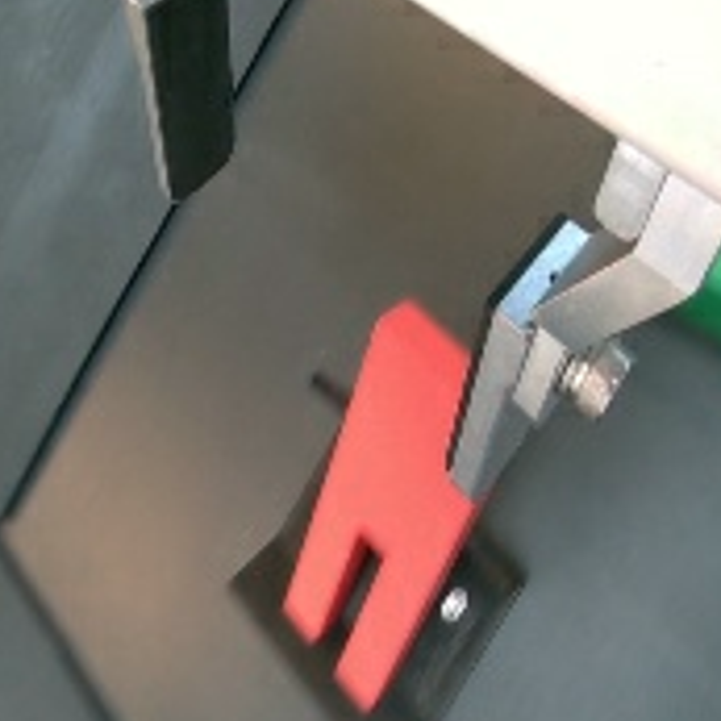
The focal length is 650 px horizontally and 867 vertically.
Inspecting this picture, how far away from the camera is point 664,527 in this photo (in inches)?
13.19

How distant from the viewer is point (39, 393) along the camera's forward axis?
0.433 m

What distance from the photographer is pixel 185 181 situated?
15.6 cm

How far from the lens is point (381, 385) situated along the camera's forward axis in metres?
0.276

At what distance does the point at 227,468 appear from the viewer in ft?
1.325

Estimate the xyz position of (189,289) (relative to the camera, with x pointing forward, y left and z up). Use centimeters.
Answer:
(43.1, 11.5, 3.6)

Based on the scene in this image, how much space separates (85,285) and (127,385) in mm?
58

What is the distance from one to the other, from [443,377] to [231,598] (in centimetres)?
16.9

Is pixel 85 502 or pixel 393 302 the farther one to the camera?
pixel 85 502

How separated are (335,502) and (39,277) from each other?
0.814 feet

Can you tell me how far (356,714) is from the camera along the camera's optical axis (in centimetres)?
33.0

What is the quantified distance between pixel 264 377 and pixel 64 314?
0.480 ft

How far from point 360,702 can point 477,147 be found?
0.243 m

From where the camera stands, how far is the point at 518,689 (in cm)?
34.0

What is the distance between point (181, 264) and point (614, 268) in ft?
1.224

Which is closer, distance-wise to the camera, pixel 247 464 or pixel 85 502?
pixel 247 464

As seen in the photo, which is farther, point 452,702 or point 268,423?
point 268,423

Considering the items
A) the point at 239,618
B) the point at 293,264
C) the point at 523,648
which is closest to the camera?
the point at 523,648

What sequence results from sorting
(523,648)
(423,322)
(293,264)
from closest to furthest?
1. (423,322)
2. (523,648)
3. (293,264)

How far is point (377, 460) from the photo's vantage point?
11.32 inches

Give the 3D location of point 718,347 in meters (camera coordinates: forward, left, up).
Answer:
(0.342, -0.177, 0.004)

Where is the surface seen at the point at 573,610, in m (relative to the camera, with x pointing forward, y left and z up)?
(0.340, -0.108, -0.097)

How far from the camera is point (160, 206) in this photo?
434 millimetres
